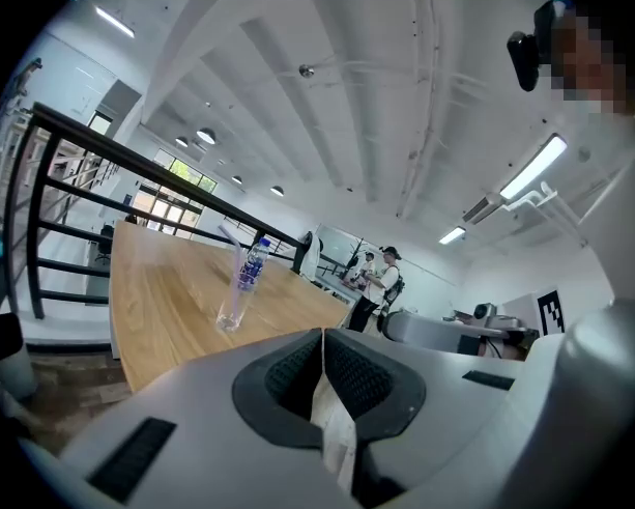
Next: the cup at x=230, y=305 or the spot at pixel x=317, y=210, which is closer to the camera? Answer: the cup at x=230, y=305
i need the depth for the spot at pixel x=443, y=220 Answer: 3.92 m
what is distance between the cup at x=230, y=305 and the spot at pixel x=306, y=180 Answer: 6.86 m
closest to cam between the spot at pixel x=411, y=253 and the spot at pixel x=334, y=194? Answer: the spot at pixel x=411, y=253
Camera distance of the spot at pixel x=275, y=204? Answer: 6.65 m
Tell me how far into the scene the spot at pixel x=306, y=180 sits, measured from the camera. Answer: 6.34 m
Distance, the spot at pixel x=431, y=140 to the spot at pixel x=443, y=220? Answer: 2.95 m
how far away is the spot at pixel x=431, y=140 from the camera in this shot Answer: 1.88 m
